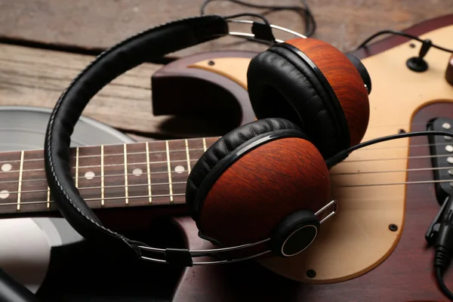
- Need to know if the headphones is further from the camera than the black leather headband at pixel (87, 90). Reply YES or NO.
- NO
- The wooden ear cup at pixel (265, 192): less than 30 centimeters from camera? Reply YES or NO.
- NO
- Which of these is closer to the viewer: the spot at pixel (4, 113) or the chrome headband arm at pixel (189, 254)? Answer in a sentence.
- Pretty sure it's the chrome headband arm at pixel (189, 254).
- How far is the black ear pad at pixel (229, 150) from where the picture was taken? Tell me briefly.
- Roughly 45.0 centimeters.
- From this vantage point, how far off is the spot at pixel (260, 235)? Tell me briefly.
- Approximately 46.0 centimeters.
- Find the real distance, not the image one, between the spot at pixel (4, 113) and the black ear pad at pixel (229, 150). Tell me briefly.
- Best guess: 24.1 centimeters.
- What distance is the spot at pixel (307, 62) from the camera at? Answer in a sentence.
- Its depth is about 47.5 centimeters.
